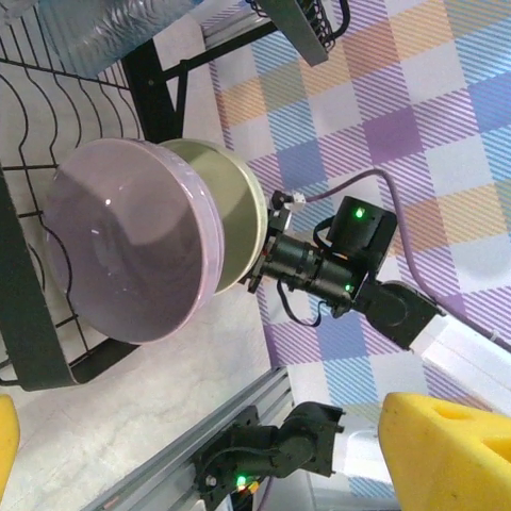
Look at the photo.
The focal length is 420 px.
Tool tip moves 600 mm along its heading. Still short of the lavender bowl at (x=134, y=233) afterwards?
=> no
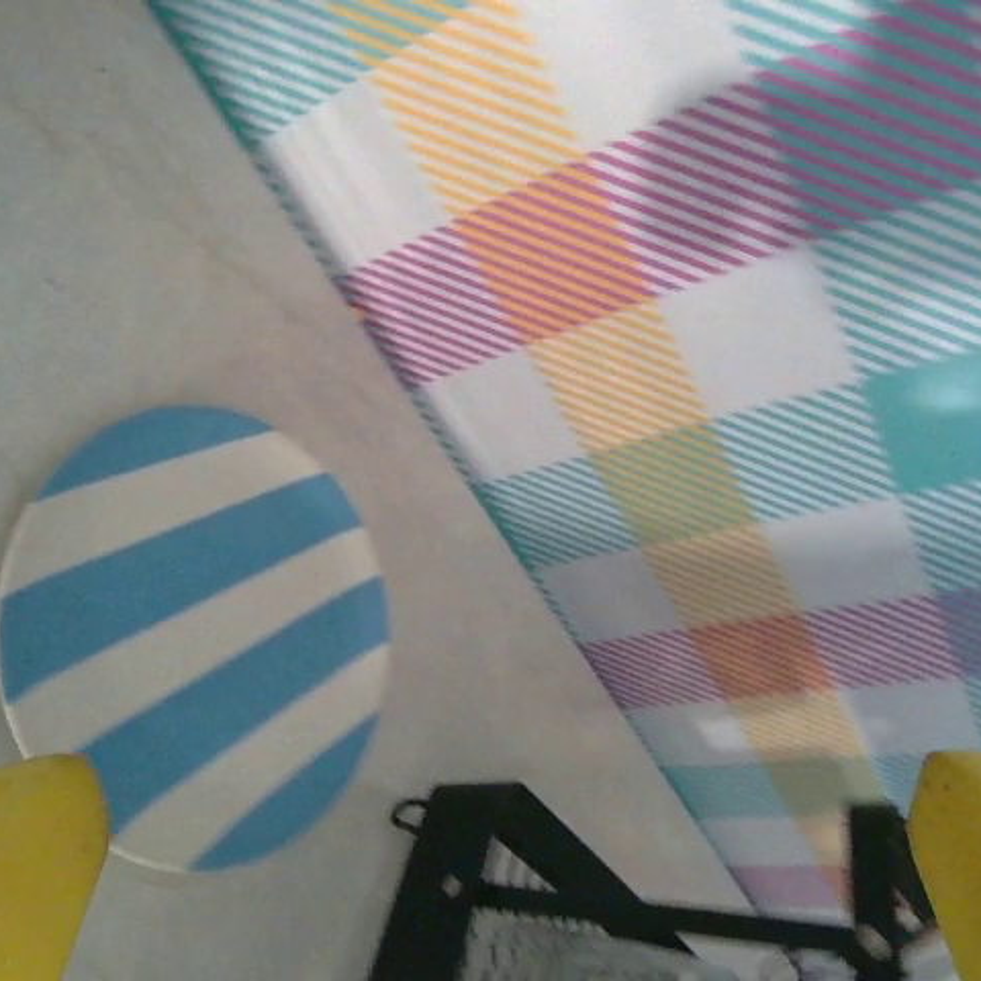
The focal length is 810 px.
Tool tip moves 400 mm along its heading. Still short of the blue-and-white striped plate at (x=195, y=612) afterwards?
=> no
